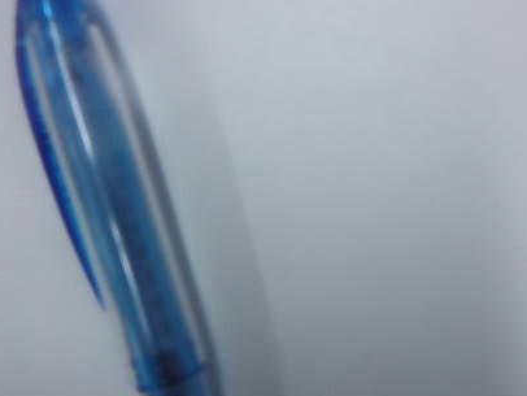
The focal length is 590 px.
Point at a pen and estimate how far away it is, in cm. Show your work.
Position in the image: (136, 282)
Endpoints: (98, 297), (188, 266)
Apparent span = √((188 - 98)² + (297 - 266)²) = 95 px
Actual span ≈ 1.5 cm
Depth = focal length × actual span / apparent span = 590 × 1.5 / 95 = 9.3 cm
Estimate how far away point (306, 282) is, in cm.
10.0
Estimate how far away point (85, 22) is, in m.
0.09
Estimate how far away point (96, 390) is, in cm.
10.7
